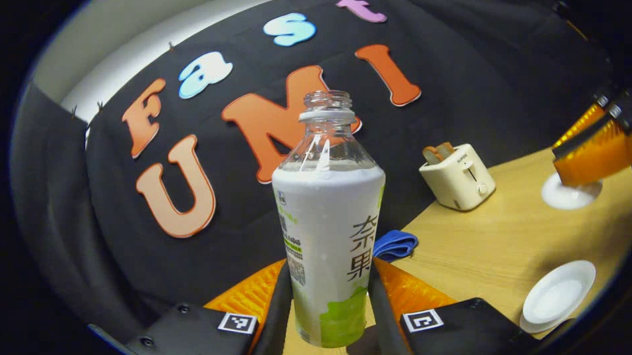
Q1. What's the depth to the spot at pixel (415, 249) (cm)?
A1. 46.8

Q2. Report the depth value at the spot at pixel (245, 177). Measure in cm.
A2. 58.6

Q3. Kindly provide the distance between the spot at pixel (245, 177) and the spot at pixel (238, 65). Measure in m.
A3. 0.514

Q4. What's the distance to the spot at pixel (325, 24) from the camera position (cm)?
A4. 72.5

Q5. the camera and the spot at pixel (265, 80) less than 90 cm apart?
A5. yes

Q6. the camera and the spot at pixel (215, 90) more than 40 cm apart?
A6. yes

